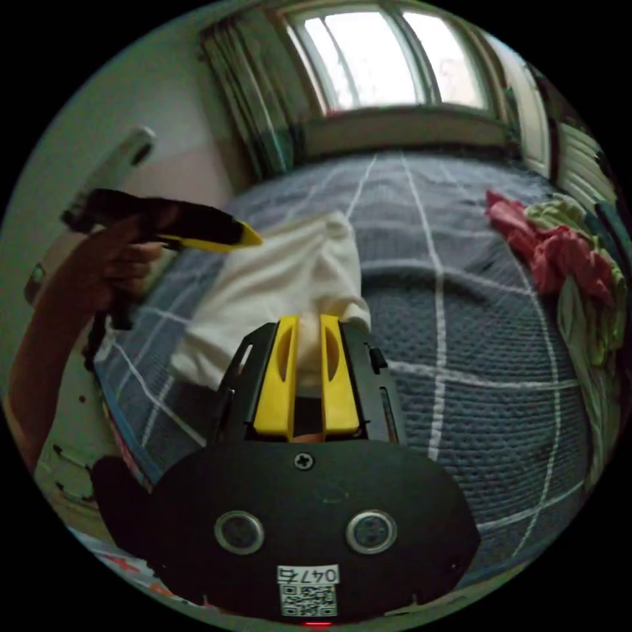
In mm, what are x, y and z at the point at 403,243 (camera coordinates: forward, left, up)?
(298, -159, 140)

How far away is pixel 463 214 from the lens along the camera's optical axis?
12.69 inches

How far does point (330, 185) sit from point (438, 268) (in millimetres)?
653

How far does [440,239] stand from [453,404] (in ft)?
0.970

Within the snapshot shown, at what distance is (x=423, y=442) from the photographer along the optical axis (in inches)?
4.99

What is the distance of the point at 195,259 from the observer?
558 mm

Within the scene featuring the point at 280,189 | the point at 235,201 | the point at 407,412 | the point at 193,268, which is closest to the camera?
the point at 407,412

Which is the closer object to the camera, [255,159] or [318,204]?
[318,204]

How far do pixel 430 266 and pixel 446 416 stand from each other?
0.200 metres

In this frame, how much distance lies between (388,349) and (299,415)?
11.4 centimetres

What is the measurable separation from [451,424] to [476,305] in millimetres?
153

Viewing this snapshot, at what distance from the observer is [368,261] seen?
274 mm

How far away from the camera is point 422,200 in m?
0.403

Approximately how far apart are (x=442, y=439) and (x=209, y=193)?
165.2 cm

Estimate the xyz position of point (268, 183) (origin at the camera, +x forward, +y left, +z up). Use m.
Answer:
(1.215, 0.389, 1.100)

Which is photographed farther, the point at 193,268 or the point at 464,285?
the point at 193,268

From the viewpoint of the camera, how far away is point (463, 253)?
0.800ft

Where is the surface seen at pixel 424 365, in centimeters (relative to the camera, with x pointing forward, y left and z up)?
(16.6, -10.9, -4.5)

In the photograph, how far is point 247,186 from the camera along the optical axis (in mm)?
1316

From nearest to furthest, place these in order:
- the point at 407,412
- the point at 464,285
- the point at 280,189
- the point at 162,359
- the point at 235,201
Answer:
the point at 407,412, the point at 464,285, the point at 162,359, the point at 280,189, the point at 235,201

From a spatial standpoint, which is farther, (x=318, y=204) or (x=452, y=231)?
(x=318, y=204)

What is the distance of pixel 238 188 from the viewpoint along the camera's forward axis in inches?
48.86

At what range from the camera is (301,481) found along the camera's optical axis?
3.9cm
